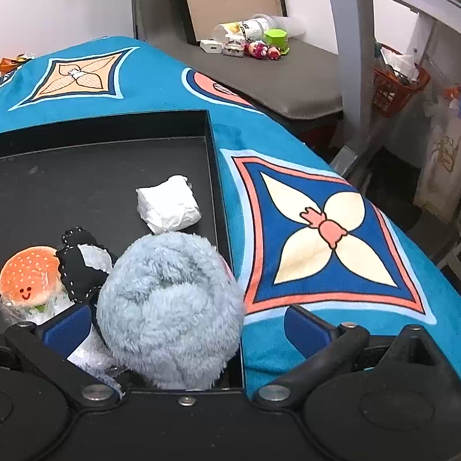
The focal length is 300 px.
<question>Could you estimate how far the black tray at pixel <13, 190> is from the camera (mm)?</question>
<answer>276 millimetres.</answer>
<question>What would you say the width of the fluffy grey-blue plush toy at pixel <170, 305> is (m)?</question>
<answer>0.079 metres.</answer>
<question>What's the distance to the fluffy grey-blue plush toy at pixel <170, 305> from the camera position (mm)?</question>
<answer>142 millimetres.</answer>
